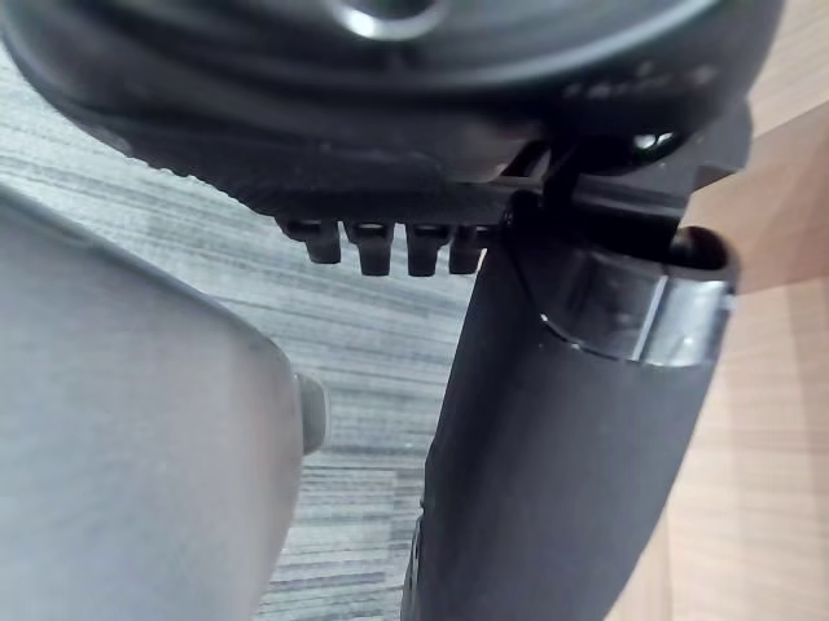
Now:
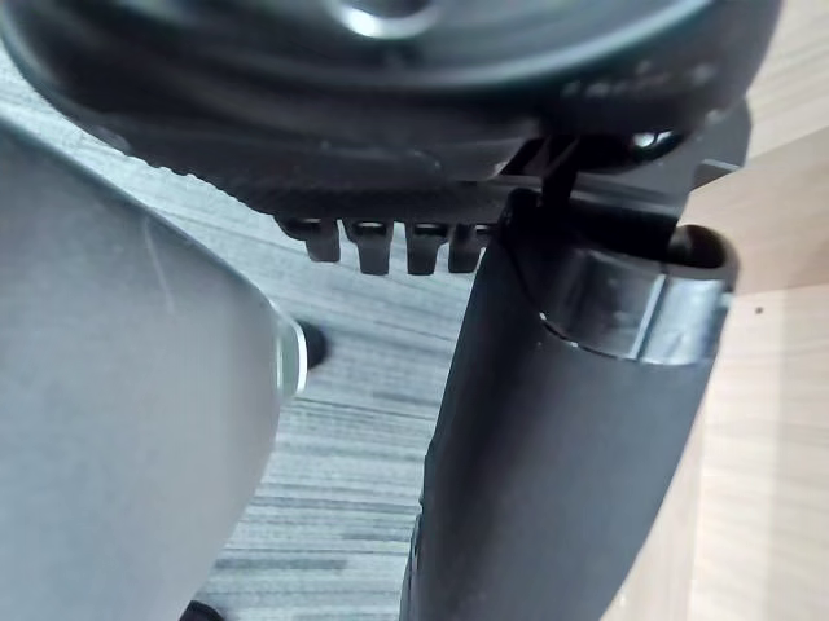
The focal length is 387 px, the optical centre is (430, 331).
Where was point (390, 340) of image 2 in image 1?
[341, 381]
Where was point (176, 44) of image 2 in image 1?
on the gripper
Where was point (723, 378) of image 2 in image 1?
hidden
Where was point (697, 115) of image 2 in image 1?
on the gripper
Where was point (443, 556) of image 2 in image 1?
on the gripper
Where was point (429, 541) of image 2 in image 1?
on the gripper
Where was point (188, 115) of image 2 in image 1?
on the gripper
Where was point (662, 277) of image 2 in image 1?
on the gripper
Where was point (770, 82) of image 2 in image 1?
hidden
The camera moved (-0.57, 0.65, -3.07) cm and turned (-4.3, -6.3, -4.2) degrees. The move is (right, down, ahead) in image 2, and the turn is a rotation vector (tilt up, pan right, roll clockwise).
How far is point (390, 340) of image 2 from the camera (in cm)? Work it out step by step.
In image 1: (341, 381)
Lens distortion: small
Corrected for the turn = (341, 381) rotated by (4.3, 6.3, 4.2) degrees = (383, 346)
Shift in x = 383 - 390 = -7 px, too small to triangulate
Depth ≈ 55.4 cm
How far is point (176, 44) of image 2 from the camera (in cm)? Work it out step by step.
In image 1: it moves with the camera, so can't triangulate
Depth ≈ 3.5 cm
